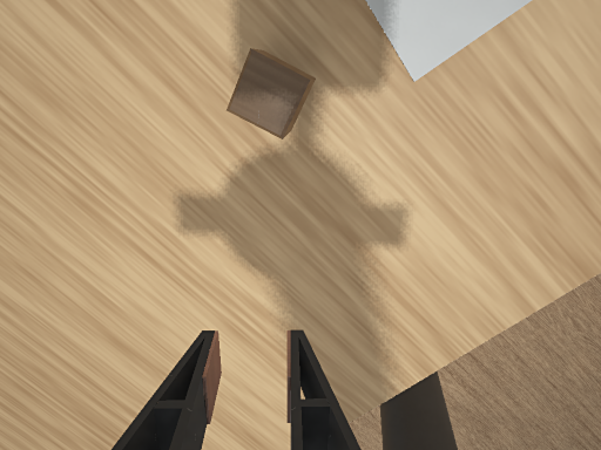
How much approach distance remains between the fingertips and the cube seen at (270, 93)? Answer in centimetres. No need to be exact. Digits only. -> 8
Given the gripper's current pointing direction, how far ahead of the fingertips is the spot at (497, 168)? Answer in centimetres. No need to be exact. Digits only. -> 9
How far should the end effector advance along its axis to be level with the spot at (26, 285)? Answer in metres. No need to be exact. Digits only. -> 0.14
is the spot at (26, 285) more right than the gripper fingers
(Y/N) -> N
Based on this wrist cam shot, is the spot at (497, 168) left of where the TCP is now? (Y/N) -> N
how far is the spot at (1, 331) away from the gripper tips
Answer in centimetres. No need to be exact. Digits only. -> 26
